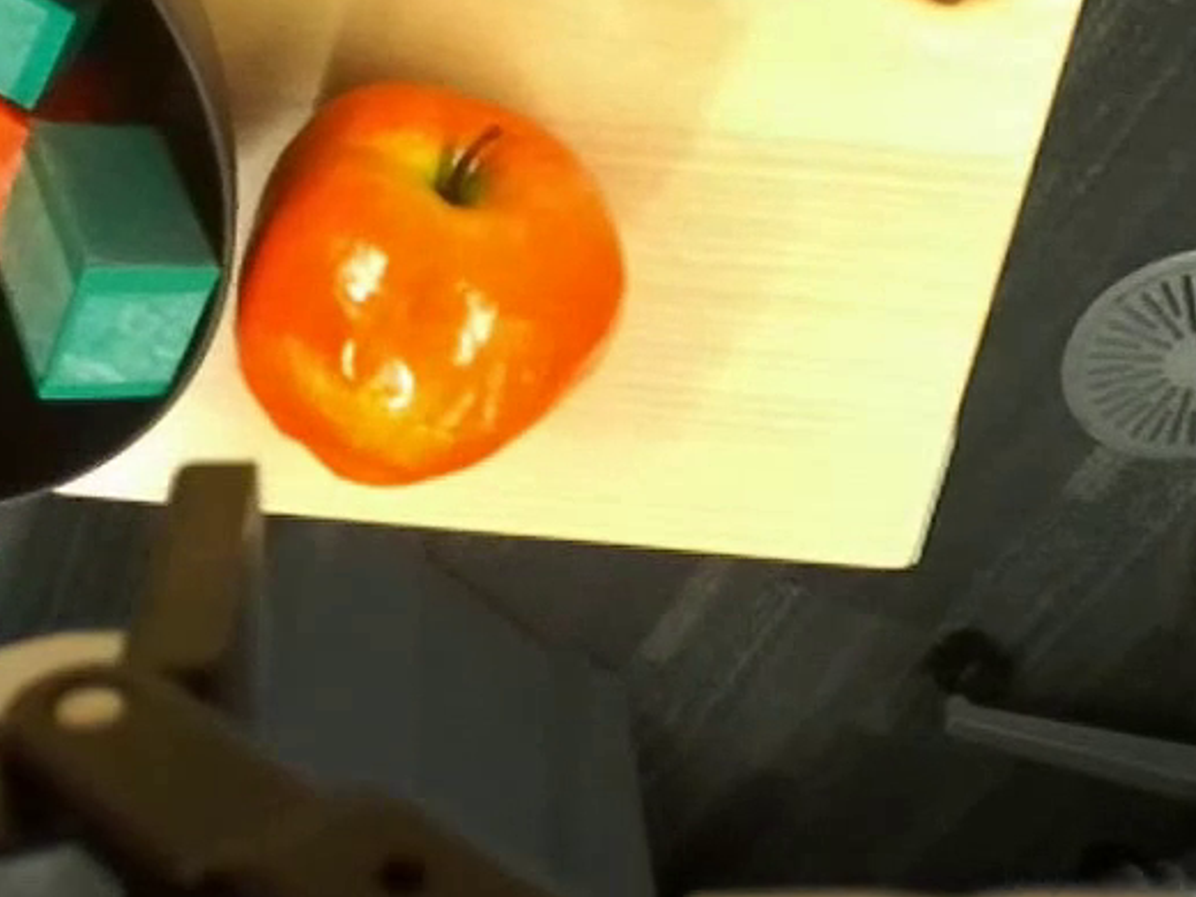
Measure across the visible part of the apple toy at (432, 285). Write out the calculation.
Physical size ≈ 8.8 cm
Opposite edges: (366, 484), (493, 105)
Apparent size = √((493 - 366)² + (484 - 105)²) = 400 px
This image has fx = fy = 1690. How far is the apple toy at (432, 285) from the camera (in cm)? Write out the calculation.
Distance from the camera = focal length × physical size / apparent size = 1690 × 8.8 / 400 = 37.2 cm
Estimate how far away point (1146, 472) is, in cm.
162.9
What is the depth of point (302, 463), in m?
0.46
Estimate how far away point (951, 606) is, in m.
1.75
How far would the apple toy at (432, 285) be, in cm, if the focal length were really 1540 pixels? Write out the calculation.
Distance from the camera = focal length × physical size / apparent size = 1540 × 8.8 / 400 = 33.9 cm
